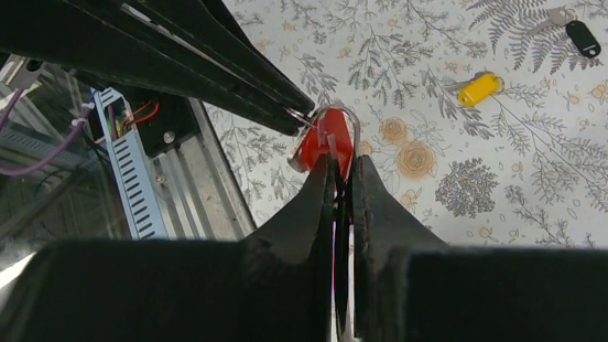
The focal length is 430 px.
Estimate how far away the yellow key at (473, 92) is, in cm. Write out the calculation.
Actual span ≈ 4.9 cm
Opposite edges: (459, 102), (497, 77)
Span in pixels = √((497 - 459)² + (102 - 77)²) = 45 px
Distance = focal length · actual span / span in pixels = 430 · 4.9 / 45 = 46.8 cm
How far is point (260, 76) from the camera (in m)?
0.125
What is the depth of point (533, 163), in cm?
42.7
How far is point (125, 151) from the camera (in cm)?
53.3
